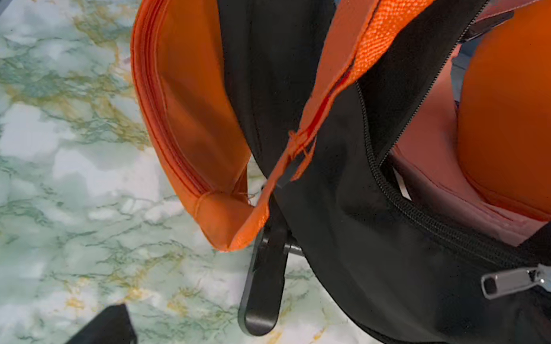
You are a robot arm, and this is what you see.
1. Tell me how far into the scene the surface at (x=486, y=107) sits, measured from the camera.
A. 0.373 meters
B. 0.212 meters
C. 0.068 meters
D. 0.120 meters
A
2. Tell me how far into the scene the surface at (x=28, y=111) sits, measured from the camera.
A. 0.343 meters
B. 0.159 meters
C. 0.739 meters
A
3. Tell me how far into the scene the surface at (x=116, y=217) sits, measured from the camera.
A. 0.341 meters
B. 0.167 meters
A
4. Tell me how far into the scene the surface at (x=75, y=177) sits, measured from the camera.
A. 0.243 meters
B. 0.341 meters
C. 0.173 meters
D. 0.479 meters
B
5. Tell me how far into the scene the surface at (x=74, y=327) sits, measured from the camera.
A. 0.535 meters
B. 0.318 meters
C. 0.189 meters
B
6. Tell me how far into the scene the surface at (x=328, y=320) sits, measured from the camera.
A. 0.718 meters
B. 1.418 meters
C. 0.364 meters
C
